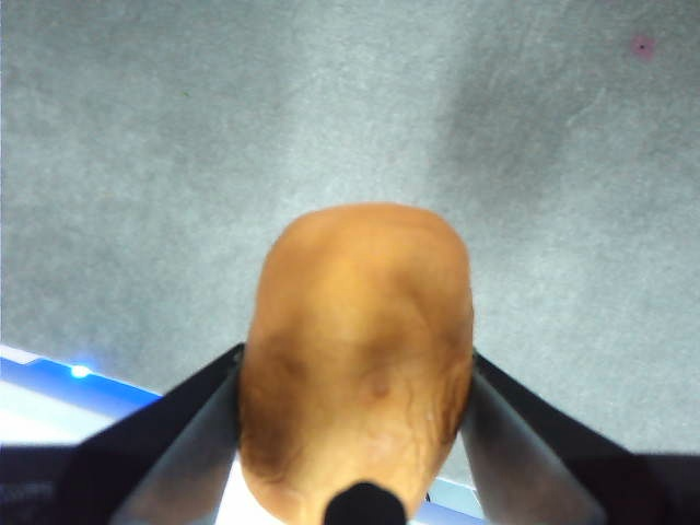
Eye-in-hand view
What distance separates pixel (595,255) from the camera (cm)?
roughly 25.9 centimetres
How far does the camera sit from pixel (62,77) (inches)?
roughly 10.4 inches
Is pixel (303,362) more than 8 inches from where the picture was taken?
nope
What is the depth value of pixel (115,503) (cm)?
roughly 6.6 centimetres
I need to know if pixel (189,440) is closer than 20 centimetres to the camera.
yep
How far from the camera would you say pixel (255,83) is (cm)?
roughly 25.7 centimetres
